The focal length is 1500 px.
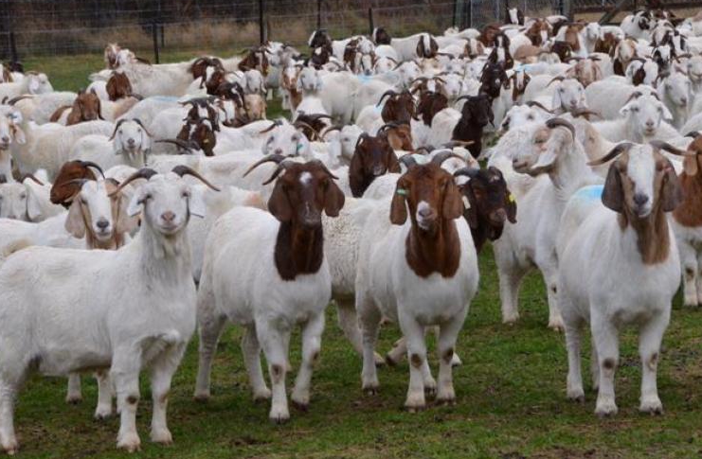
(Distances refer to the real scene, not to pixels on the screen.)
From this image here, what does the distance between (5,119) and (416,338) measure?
28.0ft

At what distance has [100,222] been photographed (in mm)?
10122

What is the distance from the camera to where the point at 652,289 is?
8004 mm

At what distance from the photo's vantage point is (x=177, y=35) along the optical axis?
34.5 meters

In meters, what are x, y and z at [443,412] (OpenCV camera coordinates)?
(0.54, 1.06, 8.69)

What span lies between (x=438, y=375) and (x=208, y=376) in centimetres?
148

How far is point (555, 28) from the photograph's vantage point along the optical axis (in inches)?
1152

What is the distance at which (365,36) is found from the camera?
33.2m

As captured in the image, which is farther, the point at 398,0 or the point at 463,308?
the point at 398,0

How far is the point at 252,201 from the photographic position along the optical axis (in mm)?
12066

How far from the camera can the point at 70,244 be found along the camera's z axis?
10.9 metres

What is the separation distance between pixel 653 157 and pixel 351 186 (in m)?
5.17

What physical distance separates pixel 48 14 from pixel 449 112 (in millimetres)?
19592

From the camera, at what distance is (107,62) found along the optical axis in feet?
95.7

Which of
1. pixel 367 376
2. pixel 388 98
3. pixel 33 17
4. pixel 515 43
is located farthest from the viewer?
pixel 33 17

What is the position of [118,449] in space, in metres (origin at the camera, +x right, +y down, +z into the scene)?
(-1.28, 1.21, 8.28)

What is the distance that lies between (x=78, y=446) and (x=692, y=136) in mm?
6150

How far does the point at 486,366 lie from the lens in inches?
395

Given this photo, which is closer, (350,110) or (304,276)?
(304,276)

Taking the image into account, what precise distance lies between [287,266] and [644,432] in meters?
2.29

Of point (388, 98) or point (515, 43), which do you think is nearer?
point (388, 98)

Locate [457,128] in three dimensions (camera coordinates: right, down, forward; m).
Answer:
(1.22, -1.17, 17.20)

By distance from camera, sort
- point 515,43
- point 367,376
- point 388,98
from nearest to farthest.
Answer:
point 367,376, point 388,98, point 515,43
